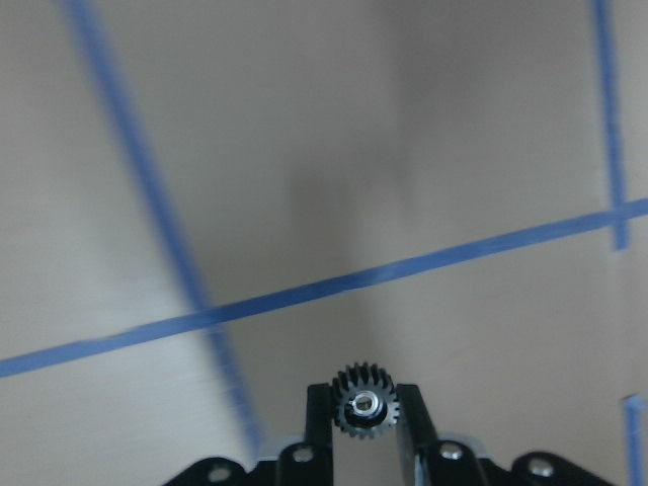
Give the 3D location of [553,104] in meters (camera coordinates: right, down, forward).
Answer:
(0.119, -0.074, 0.247)

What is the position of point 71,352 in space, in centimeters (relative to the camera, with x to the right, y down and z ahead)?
(-14.0, 5.9, 25.8)

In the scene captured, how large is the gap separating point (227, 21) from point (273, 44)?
23 millimetres

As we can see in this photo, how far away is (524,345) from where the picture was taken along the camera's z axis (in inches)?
11.23

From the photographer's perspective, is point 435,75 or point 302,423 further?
point 302,423

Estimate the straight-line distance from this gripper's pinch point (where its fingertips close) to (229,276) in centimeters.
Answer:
12.2

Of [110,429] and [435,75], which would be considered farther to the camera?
[110,429]

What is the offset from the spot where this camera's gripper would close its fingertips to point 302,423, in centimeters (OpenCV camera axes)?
(-2.7, 5.1, 12.5)

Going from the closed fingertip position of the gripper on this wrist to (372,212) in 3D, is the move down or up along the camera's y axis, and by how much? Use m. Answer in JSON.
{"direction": "up", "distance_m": 0.075}

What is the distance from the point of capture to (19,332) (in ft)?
0.826

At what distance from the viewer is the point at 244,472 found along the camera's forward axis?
4.12 inches

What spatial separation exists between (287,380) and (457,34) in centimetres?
20.8

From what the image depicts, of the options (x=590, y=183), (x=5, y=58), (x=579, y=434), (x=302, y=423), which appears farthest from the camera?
(x=579, y=434)

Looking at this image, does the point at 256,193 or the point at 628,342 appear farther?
the point at 628,342

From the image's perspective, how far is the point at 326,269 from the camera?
25.9cm

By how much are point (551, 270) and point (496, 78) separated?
0.375 ft

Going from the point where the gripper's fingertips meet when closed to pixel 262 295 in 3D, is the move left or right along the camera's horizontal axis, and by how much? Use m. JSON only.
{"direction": "left", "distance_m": 0.048}

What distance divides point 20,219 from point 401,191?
19.5 cm

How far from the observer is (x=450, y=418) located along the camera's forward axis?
29.5 cm

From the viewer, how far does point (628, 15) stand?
0.238m

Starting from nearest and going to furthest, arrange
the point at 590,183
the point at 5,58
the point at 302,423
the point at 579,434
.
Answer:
1. the point at 5,58
2. the point at 590,183
3. the point at 302,423
4. the point at 579,434

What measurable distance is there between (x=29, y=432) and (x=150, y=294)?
11.2cm

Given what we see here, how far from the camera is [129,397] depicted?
0.268m

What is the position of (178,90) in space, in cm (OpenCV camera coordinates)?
(-7.1, -7.5, 22.7)

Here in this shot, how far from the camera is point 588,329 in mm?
287

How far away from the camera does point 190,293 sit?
25.5 cm

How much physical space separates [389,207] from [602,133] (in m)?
0.123
